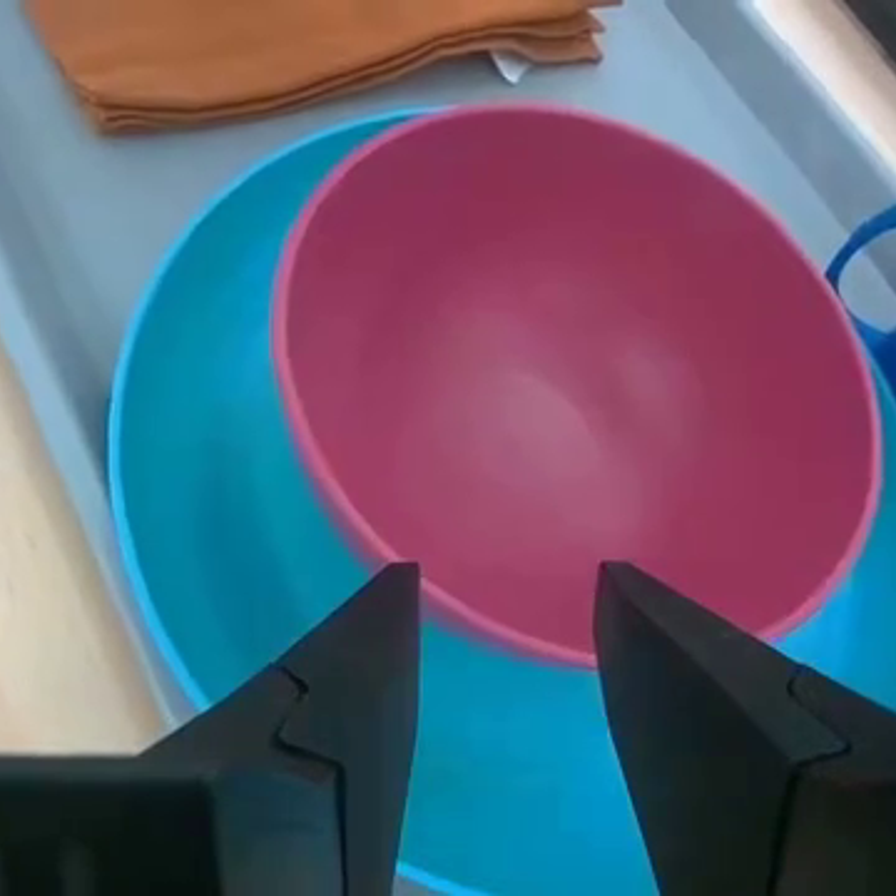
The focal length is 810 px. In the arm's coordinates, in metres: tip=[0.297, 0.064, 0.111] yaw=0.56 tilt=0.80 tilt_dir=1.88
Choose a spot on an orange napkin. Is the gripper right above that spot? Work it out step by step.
Orange napkin: pixel (165, 60)
Going straight down, the gripper lands at: (355, 697)
Error right in the picture: about -0.079 m
Error up in the picture: about 0.223 m
Picture right, in the arm's axes = (cos(yaw), sin(yaw)) = (cos(0.56), sin(0.56)) = (0.847, 0.531)
Picture up, in the arm's axes = (-sin(yaw), cos(yaw)) = (-0.531, 0.847)
Move = error right * picture right + error up * picture up = -0.079 * (0.847, 0.531) + 0.223 * (-0.531, 0.847) = (-0.185, 0.147) m
Target = tip + move = (0.297, 0.064) + (-0.185, 0.147) = (0.112, 0.211) m
Length of the move = sqrt((-0.185)^2 + 0.147^2) = 0.236 m
Lined up (within 0.02 m)? 0.236 >= 0.02, so no
